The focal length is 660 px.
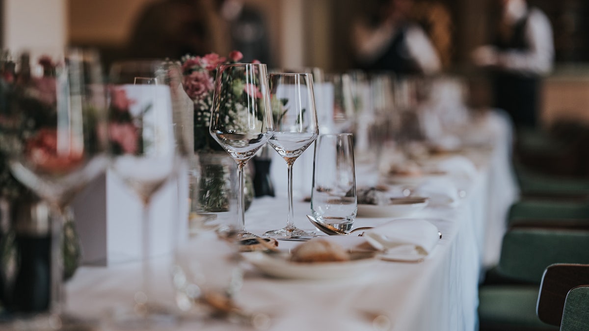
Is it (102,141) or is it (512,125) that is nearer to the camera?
(102,141)

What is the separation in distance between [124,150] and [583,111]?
10.6 meters

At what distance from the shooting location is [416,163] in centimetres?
239

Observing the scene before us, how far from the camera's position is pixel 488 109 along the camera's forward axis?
8.13m

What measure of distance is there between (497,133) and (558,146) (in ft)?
7.25

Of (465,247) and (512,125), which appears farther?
(512,125)

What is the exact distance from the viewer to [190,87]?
125cm

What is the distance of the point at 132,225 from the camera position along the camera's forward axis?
0.96 meters

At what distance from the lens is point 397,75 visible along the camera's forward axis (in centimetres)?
598

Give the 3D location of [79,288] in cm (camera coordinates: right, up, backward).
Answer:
(-26, -15, -80)

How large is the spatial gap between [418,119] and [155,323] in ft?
9.27

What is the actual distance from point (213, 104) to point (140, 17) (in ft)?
25.7

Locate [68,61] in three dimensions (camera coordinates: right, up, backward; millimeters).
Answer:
(-240, 111, -700)

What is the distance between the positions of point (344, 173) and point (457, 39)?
34.7 feet

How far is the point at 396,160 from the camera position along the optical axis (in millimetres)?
2566

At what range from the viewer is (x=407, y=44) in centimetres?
593

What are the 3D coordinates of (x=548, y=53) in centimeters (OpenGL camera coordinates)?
(283, 125, -732)

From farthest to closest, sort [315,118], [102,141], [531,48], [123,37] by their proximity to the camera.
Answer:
[123,37] → [531,48] → [315,118] → [102,141]

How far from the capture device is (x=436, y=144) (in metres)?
3.12

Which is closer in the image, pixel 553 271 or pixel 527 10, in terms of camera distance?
pixel 553 271

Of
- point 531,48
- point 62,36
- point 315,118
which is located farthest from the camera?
point 531,48

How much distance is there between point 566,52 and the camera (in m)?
10.7

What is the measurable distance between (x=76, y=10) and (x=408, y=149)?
7.34m
